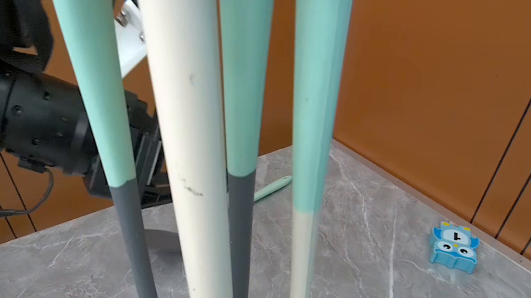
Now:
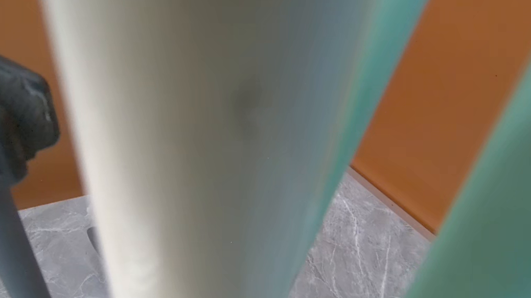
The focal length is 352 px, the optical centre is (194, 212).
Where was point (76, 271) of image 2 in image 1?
[119, 266]
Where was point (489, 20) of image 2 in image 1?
[461, 5]
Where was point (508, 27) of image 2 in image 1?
[477, 10]
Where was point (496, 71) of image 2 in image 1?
[473, 49]
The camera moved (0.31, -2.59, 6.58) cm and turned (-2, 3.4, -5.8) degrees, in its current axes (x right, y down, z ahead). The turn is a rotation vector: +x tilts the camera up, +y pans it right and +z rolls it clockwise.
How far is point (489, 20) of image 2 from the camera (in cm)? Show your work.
Same point in image 1: (461, 5)
Lens distortion: small, but non-square pixels can throw off triangulation
Depth ≈ 41.9 cm
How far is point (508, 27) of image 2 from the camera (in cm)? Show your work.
Same point in image 1: (477, 10)
Lens distortion: small, but non-square pixels can throw off triangulation
Depth ≈ 40.4 cm
